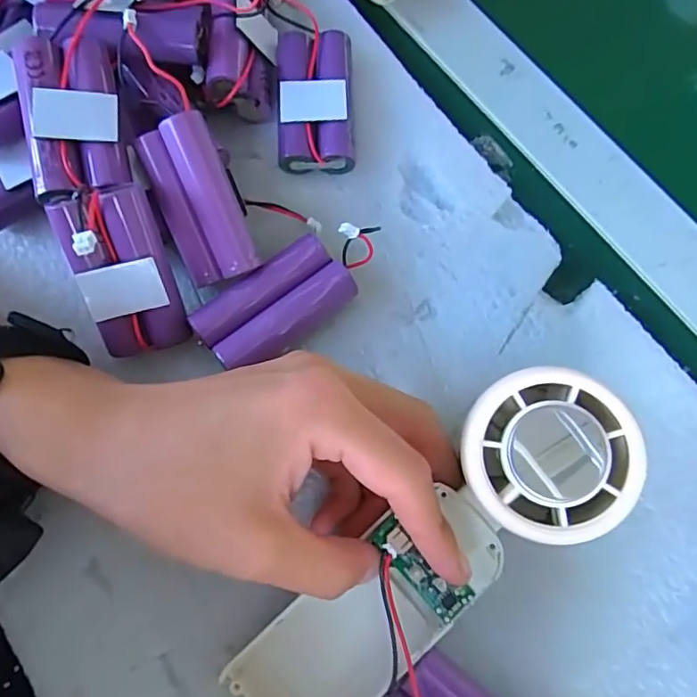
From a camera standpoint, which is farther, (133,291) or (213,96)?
(213,96)

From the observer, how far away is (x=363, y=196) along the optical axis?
0.873ft

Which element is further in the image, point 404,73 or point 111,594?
point 404,73

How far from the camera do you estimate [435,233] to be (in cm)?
25.7

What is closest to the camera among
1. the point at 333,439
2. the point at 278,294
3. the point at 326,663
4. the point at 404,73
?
the point at 333,439

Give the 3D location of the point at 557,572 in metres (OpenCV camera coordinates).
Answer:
(0.082, 0.088, 0.219)

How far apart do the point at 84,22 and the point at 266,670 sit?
263 mm

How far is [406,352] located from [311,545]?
0.10 m

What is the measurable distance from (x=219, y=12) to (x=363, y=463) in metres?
0.21

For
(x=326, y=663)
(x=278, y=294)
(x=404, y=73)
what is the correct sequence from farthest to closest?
(x=404, y=73)
(x=278, y=294)
(x=326, y=663)

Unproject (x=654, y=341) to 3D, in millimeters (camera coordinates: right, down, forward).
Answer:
(132, -3, 240)

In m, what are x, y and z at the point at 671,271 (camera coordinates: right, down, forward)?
(0.153, -0.036, 0.263)

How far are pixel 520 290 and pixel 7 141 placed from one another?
0.773 ft

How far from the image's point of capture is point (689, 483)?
0.22m

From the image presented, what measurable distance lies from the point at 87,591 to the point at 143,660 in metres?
0.03

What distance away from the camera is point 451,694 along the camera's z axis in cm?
19.0

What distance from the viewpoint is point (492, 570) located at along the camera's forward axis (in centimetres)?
19.6

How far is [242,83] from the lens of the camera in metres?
0.24

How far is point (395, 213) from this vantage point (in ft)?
0.86

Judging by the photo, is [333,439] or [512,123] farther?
[512,123]

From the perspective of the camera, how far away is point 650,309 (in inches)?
10.14

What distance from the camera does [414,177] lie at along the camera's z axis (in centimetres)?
26.9

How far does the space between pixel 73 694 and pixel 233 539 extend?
10.6 cm
